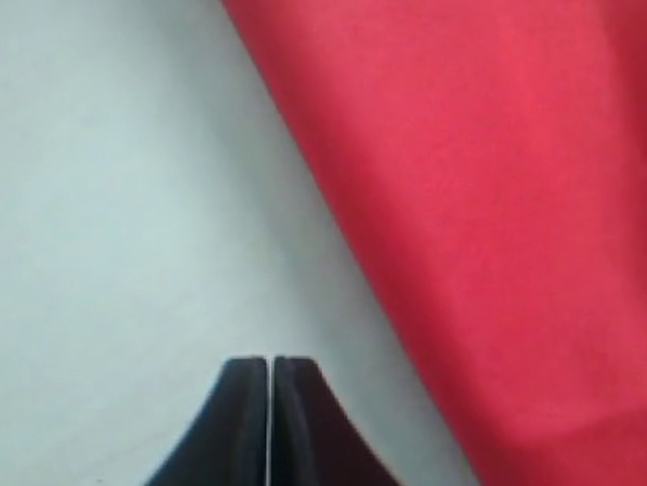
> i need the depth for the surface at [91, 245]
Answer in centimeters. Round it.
about 19cm
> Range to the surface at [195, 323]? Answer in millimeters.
about 190mm
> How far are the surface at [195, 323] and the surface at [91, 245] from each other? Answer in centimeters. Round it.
about 3cm
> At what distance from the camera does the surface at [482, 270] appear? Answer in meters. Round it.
about 0.18m
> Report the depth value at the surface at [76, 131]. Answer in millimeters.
about 184mm
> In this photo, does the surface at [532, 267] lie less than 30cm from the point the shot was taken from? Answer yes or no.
yes
